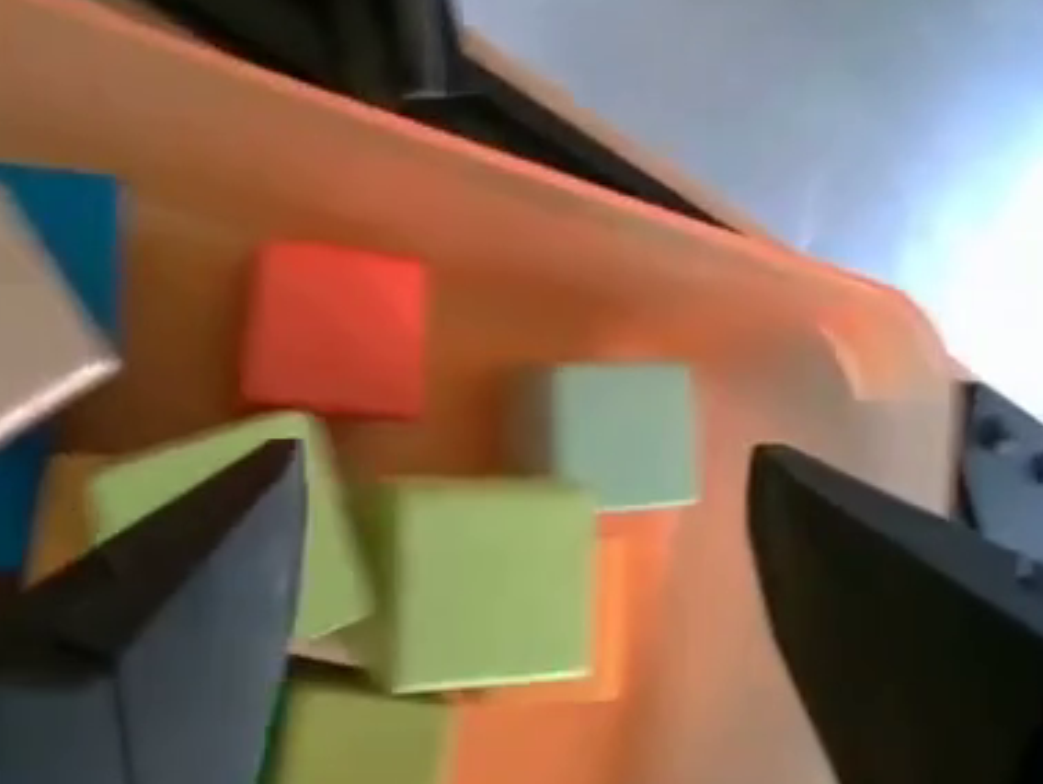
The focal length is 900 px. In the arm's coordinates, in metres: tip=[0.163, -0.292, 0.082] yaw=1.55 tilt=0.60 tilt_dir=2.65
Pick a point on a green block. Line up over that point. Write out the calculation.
Green block: at (481, 545)
Spot straight below the gripper: (439, 487)
Offset right in the image ≈ 0.007 m
Offset up in the image ≈ -0.009 m
Image right, in the arm's axes = (cos(yaw), sin(yaw)) = (cos(1.55), sin(1.55)) = (0.021, 1.000)
Image up, in the arm's axes = (-sin(yaw), cos(yaw)) = (-1.000, 0.021)
Move = offset right × image right + offset up × image up = 0.007 × (0.021, 1.000) + (-0.009) × (-1.000, 0.021) = (0.009, 0.007) m
Goal = tip + move = (0.163, -0.292) + (0.009, 0.007) = (0.172, -0.285) m
Distance to move = √(0.009² + 0.007²) = 0.011 m
Already lined up (within 0.02 m)? 0.011 < 0.02, so yes
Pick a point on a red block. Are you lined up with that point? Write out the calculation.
Red block: at (340, 299)
Spot straight below the gripper: (439, 487)
Offset right in the image ≈ -0.014 m
Offset up in the image ≈ 0.034 m
Image right, in the arm's axes = (cos(yaw), sin(yaw)) = (cos(1.55), sin(1.55)) = (0.021, 1.000)
Image up, in the arm's axes = (-sin(yaw), cos(yaw)) = (-1.000, 0.021)
Move = offset right × image right + offset up × image up = -0.014 × (0.021, 1.000) + 0.034 × (-1.000, 0.021) = (-0.034, -0.013) m
Goal = tip + move = (0.163, -0.292) + (-0.034, -0.013) = (0.129, -0.305) m
Distance to move = √((-0.034)² + (-0.013)²) = 0.036 m
Lined up (within 0.02 m)? 0.036 ≥ 0.02, so no
